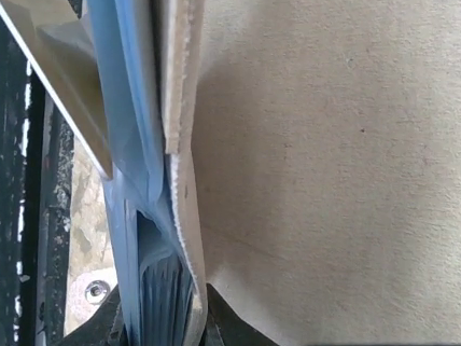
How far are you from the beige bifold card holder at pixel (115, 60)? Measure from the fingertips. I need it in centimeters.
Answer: 8.6
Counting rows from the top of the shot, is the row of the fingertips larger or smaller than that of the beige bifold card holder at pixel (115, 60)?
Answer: larger
